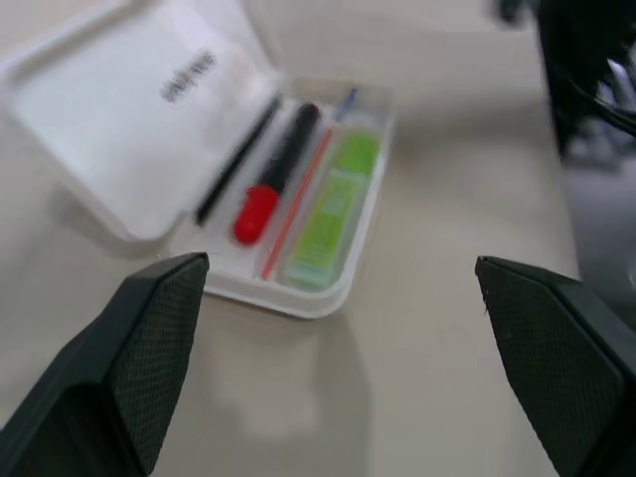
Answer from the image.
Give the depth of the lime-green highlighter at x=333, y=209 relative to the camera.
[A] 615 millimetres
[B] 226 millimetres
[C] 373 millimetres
[B] 226 millimetres
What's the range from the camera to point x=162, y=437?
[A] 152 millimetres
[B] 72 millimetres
[B] 72 millimetres
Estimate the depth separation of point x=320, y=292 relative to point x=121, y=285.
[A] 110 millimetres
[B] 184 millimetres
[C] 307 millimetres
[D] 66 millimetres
[A] 110 millimetres
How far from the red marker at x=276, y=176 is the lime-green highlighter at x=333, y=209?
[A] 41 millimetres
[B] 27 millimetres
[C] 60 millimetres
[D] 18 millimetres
[A] 41 millimetres
